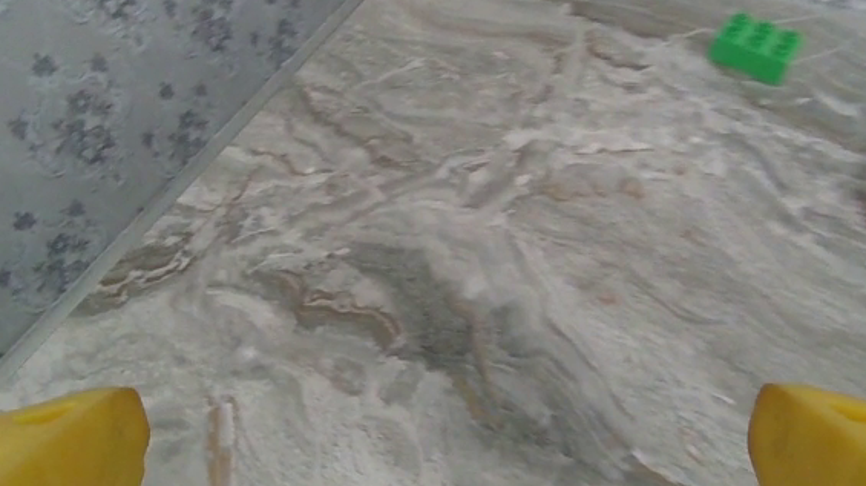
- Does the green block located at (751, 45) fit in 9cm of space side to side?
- yes
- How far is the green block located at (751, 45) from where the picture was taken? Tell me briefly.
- Around 38.6cm.
